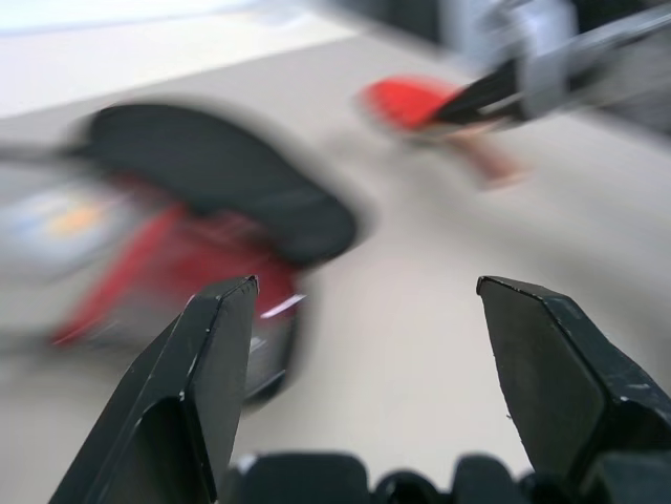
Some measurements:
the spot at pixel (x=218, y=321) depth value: 72 millimetres
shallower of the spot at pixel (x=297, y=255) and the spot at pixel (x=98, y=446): The spot at pixel (x=98, y=446)
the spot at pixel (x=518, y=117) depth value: 342 millimetres
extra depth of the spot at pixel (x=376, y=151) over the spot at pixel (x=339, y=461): 371 millimetres
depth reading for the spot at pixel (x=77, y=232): 256 millimetres
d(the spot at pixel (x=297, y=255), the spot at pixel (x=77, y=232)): 140 millimetres
